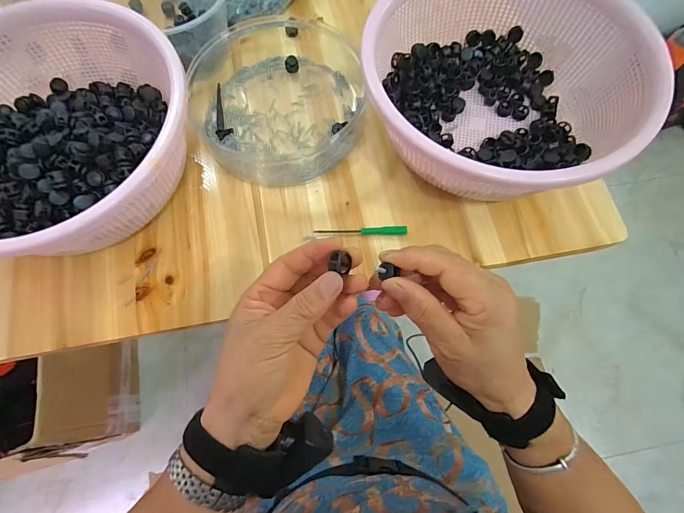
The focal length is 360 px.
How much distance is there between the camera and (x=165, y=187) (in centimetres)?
37.3

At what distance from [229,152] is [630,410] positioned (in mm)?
1362

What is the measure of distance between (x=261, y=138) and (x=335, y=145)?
0.296 feet

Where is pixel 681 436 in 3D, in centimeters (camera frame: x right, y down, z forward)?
(99.5, 52.9, 105.9)

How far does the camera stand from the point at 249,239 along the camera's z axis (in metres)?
0.398

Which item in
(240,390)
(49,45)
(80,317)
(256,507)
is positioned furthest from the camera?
(49,45)

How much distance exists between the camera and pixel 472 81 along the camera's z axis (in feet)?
1.490

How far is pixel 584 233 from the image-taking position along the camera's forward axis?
39.6 cm

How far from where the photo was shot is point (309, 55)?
1.621ft

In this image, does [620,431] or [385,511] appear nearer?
[385,511]

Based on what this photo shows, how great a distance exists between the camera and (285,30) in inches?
19.89

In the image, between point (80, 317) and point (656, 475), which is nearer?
point (80, 317)

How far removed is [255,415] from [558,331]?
1.203 metres

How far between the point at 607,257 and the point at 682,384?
43.1cm

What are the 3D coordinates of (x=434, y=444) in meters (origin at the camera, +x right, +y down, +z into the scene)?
(0.126, 0.257, 0.489)

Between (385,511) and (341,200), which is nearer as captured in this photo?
(385,511)

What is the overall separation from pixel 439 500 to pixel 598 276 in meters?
1.107

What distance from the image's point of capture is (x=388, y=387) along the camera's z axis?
55.7cm

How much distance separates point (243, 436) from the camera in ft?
0.774

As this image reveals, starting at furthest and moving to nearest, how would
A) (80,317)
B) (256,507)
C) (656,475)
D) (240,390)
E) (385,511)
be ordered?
(656,475), (256,507), (80,317), (385,511), (240,390)

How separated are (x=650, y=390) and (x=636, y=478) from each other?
276 millimetres

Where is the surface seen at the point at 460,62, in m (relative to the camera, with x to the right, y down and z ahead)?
(0.145, -0.238, 0.461)

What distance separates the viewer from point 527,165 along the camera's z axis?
0.388 metres
